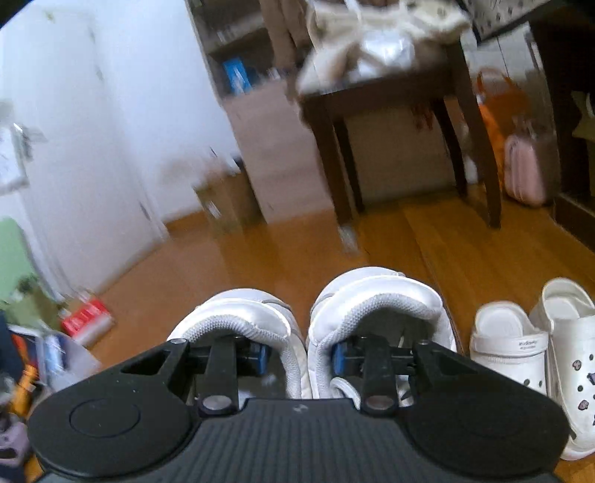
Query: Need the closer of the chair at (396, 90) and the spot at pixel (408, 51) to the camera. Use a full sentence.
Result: Looking at the chair at (396, 90) and the spot at pixel (408, 51), what sits nearer the lens is the spot at pixel (408, 51).
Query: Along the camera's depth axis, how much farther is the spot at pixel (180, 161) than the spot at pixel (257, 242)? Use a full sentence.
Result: From the camera, the spot at pixel (180, 161) is more distant than the spot at pixel (257, 242) by 15.6 inches.
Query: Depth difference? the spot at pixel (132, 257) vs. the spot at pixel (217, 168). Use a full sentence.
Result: Behind the spot at pixel (217, 168), at a greater camera distance, sits the spot at pixel (132, 257), by 14.2 inches.
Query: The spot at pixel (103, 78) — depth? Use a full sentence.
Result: The spot at pixel (103, 78) lies at roughly 46.5 inches from the camera.
